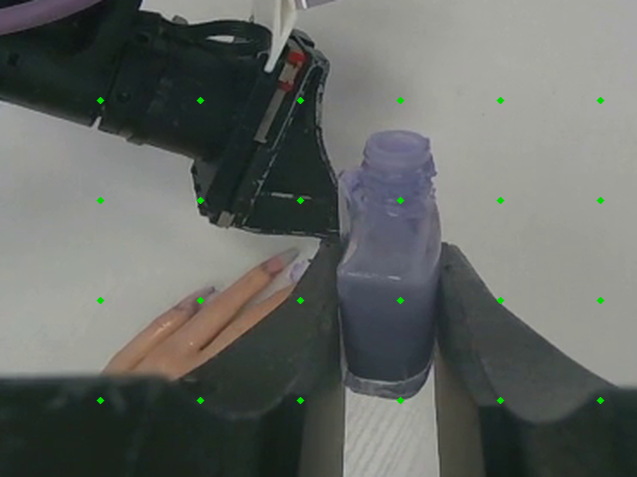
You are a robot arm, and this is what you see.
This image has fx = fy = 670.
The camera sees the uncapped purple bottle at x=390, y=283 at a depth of 11.6 cm.
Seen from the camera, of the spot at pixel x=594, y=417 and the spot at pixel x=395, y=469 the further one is the spot at pixel x=395, y=469.
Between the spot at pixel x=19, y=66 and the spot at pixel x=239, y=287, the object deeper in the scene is the spot at pixel x=239, y=287.
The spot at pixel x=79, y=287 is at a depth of 45.9 cm.
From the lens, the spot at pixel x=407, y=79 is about 46.3 cm away.
